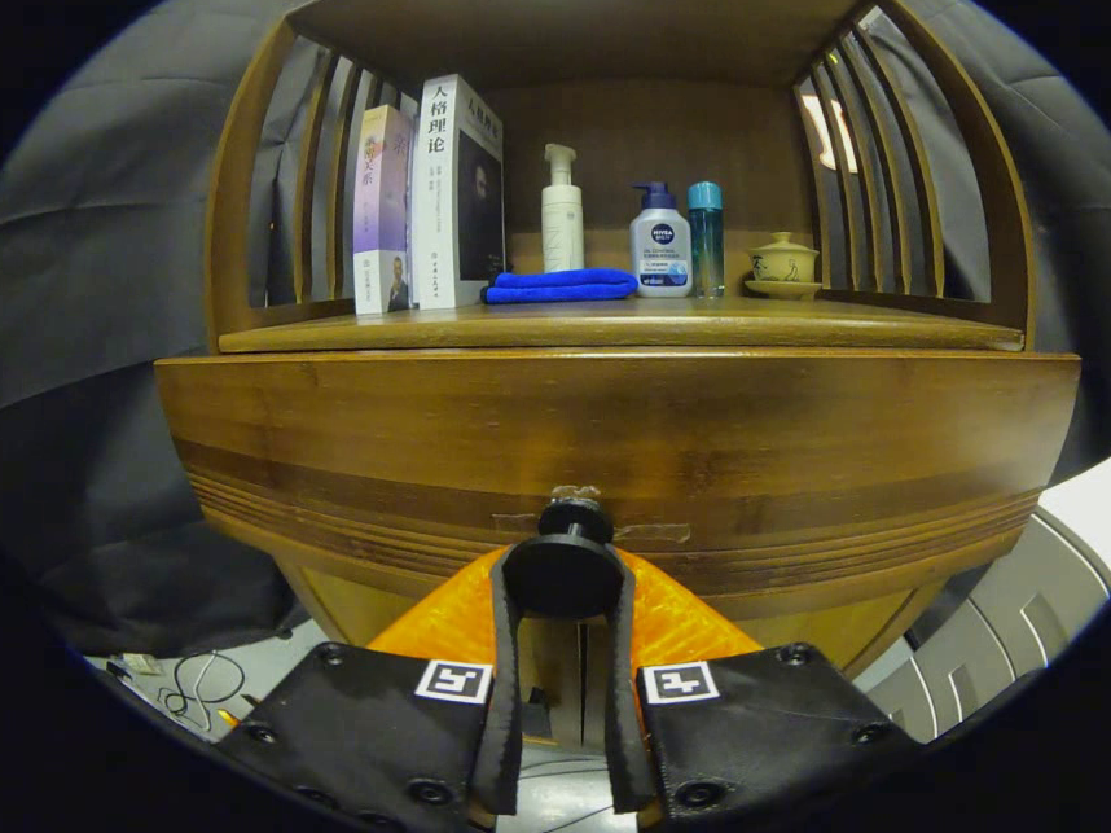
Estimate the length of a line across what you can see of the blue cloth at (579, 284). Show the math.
Actual size ≈ 13.1 cm
Edges: (487, 288), (634, 282)
Size in the image = sqrt((634 - 487)^2 + (288 - 282)^2) = 147 px
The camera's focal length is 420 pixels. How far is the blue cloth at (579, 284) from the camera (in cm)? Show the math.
Depth = focal length * actual size / size in the image = 420 * 13.1 / 147 = 37.4 cm
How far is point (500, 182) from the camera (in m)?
0.435
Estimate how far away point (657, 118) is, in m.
0.441
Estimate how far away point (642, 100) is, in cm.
43.6
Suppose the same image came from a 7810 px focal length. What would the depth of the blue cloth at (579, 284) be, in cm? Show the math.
Depth = focal length * actual size / size in the image = 7810 * 13.1 / 147 = 696.0 cm
